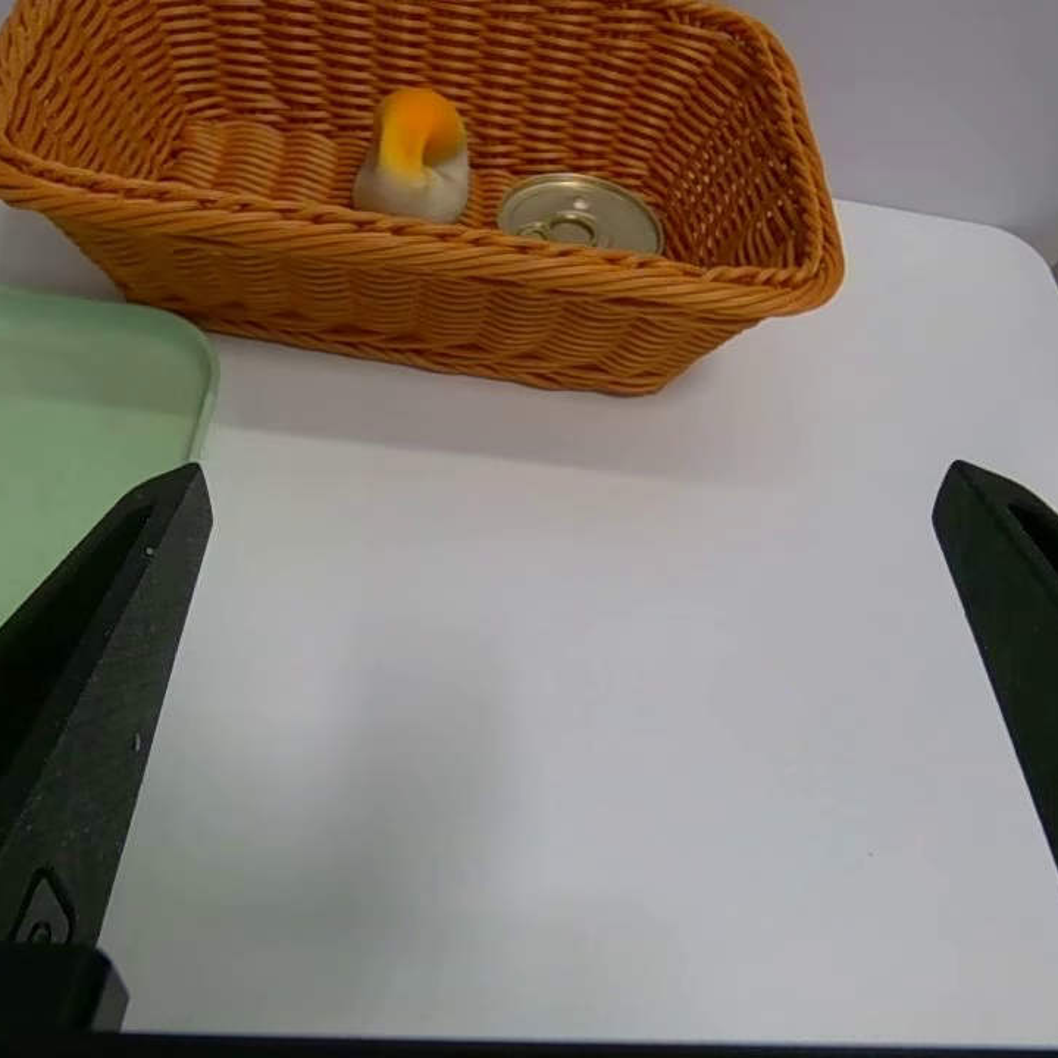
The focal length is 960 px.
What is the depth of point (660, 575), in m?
0.350
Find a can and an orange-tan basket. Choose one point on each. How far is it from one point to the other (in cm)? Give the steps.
Can: pixel (567, 207), depth ≈ 38.5 cm
Orange-tan basket: pixel (162, 115), depth ≈ 41.9 cm
Difference across the image ≈ 18.3 cm
Depth difference = 41.9 − 38.5 = 3.4 cm
Total distance = √(difference across the image² + depth difference²) = √(18.3² + 3.4²) = 18.6 cm
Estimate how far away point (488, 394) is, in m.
0.389
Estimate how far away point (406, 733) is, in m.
0.296
